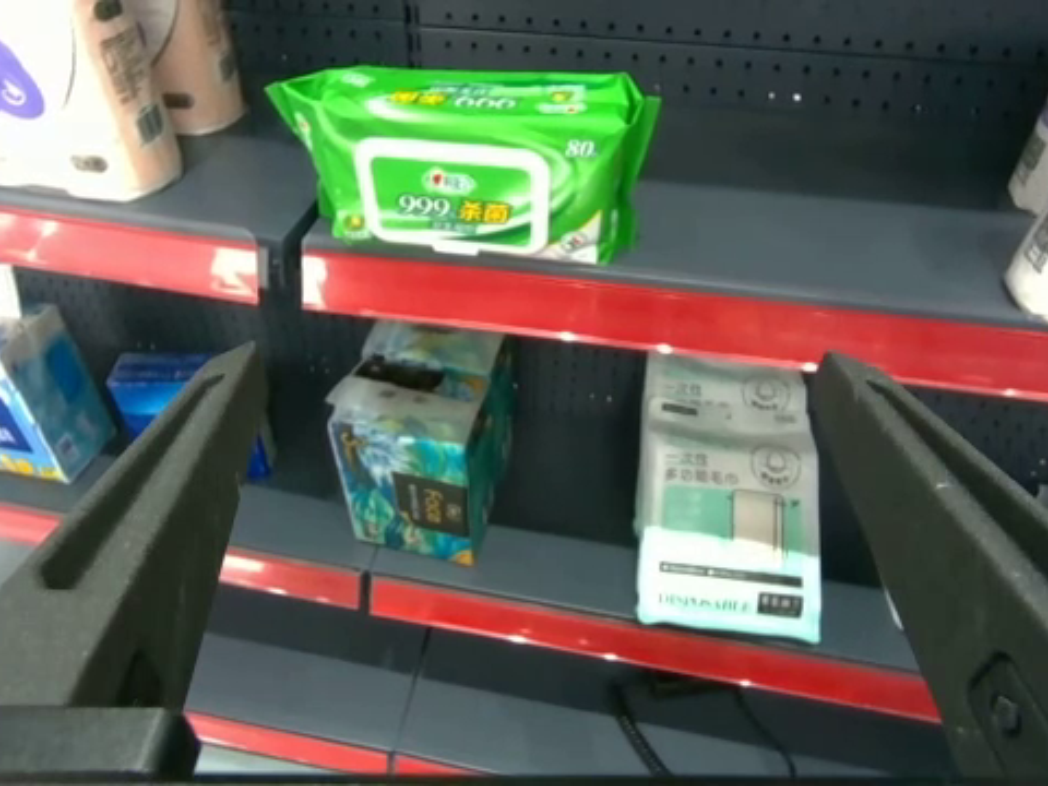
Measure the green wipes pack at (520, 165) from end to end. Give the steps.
True span ≈ 19.4 cm
Edge pixels: (311, 160), (638, 169)
Span in pixels = √((638 - 311)² + (169 - 160)²) = 327 px
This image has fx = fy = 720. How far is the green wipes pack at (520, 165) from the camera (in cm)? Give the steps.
Depth = focal length × true span / span in pixels = 720 × 19.4 / 327 = 42.7 cm
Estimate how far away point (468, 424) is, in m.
0.627
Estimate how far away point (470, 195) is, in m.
0.415
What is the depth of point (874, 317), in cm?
42.3
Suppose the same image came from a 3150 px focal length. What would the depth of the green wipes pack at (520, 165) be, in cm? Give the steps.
Depth = focal length × true span / span in pixels = 3150 × 19.4 / 327 = 186.9 cm
